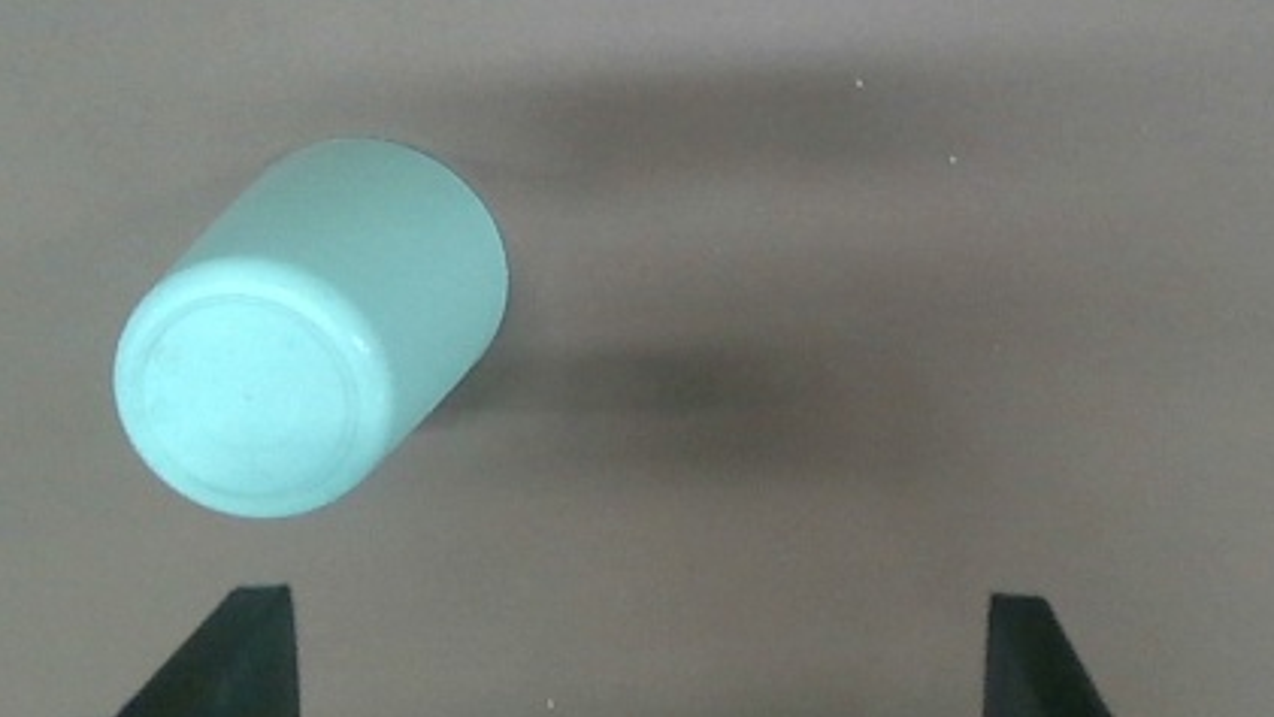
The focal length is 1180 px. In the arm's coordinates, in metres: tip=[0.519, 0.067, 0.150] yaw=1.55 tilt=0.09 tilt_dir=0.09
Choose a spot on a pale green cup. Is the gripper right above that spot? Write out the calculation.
Pale green cup: pixel (307, 328)
Where the gripper would land: (679, 302)
Gap right in the image: about -0.069 m
Gap up in the image: about 0.022 m, ignoring height (the point only appears below the landing spot because of the viewpoint)
Image right, in the arm's axes = (cos(yaw), sin(yaw)) = (cos(1.55), sin(1.55)) = (0.021, 1.000)
Image up, in the arm's axes = (-sin(yaw), cos(yaw)) = (-1.000, 0.021)
Move = gap right * image right + gap up * image up = -0.069 * (0.021, 1.000) + 0.022 * (-1.000, 0.021) = (-0.023, -0.069) m
Goal = tip + move = (0.519, 0.067) + (-0.023, -0.069) = (0.496, -0.002) m
Length of the move = sqrt((-0.023)^2 + (-0.069)^2) = 0.073 m
Lined up (within 0.02 m)? 0.073 >= 0.02, so no
